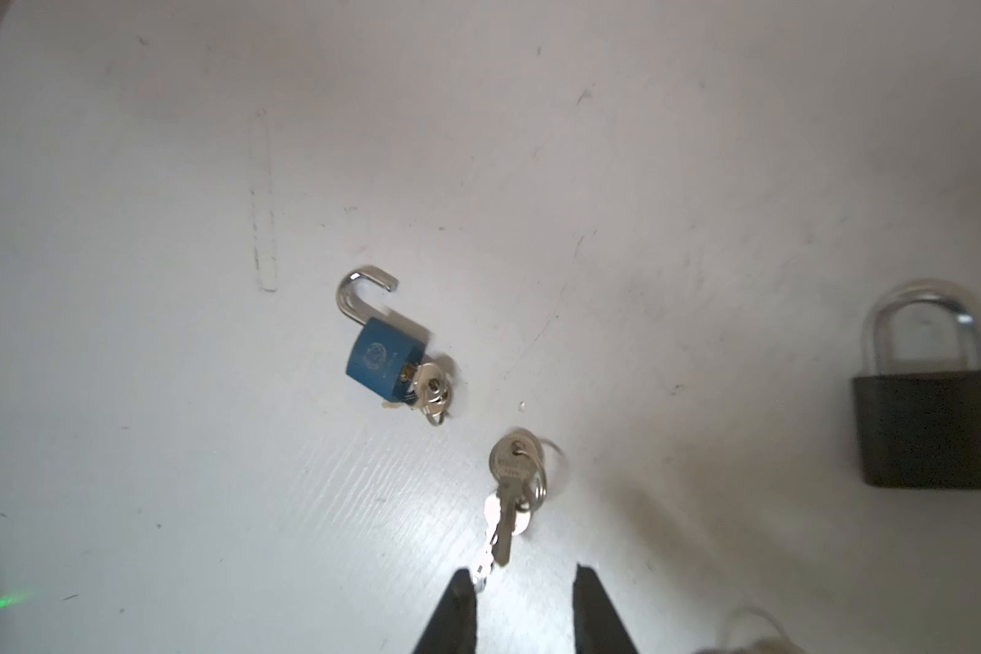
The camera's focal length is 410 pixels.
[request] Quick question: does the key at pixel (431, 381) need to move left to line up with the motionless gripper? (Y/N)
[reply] N
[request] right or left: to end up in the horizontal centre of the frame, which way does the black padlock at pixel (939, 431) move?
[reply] left
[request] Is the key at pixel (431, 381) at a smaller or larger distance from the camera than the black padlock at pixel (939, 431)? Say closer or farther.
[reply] farther
